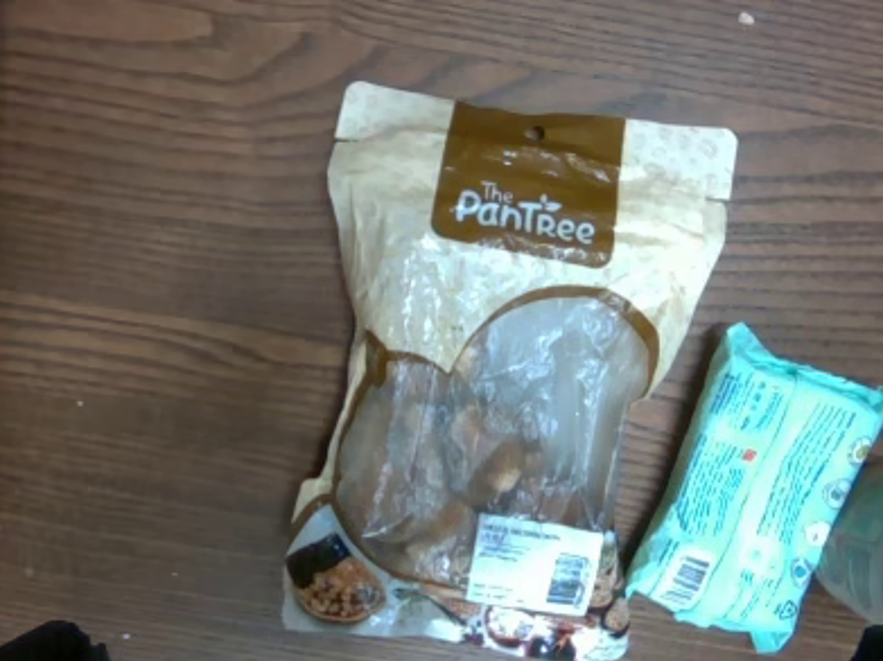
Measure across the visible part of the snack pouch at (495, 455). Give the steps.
Physical size ≈ 21.4 cm
Endpoints: (472, 642), (537, 116)
Apparent size = sqrt((537 - 472)^2 + (642 - 116)^2) = 530 px
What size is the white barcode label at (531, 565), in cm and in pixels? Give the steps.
Physical size ≈ 4.8 cm
Endpoints: (474, 556), (594, 576)
Apparent size = sqrt((594 - 474)^2 + (576 - 556)^2) = 122 px
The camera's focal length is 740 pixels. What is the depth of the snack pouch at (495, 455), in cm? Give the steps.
Depth = focal length * physical size / apparent size = 740 * 21.4 / 530 = 29.9 cm
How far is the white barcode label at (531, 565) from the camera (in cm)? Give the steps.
Depth = focal length * physical size / apparent size = 740 * 4.8 / 122 = 29.1 cm
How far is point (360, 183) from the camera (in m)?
0.278
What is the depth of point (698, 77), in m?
0.301
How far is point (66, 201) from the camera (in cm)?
29.8
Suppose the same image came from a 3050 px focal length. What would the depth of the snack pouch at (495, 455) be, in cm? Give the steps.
Depth = focal length * physical size / apparent size = 3050 * 21.4 / 530 = 123.2 cm
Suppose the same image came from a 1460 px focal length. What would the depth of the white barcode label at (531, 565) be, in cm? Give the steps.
Depth = focal length * physical size / apparent size = 1460 * 4.8 / 122 = 57.4 cm
